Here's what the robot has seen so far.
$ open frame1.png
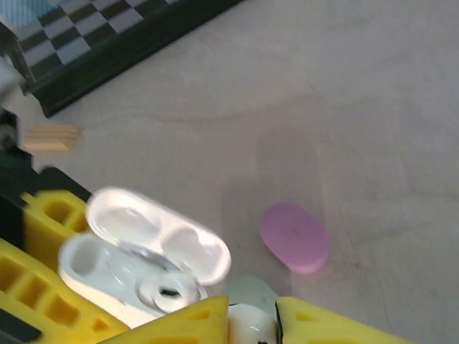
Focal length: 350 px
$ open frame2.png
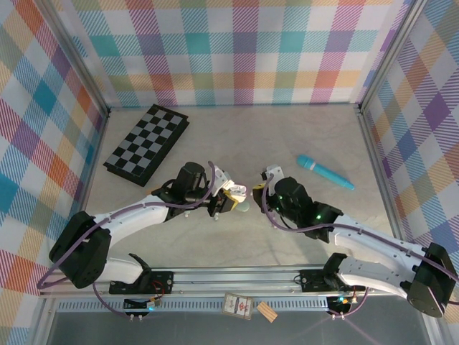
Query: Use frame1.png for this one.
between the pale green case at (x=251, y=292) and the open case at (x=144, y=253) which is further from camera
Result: the pale green case
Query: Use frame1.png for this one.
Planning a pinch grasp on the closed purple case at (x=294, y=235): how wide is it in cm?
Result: 4.1 centimetres
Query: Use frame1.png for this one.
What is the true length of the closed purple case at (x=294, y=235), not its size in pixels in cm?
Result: 6.0 centimetres
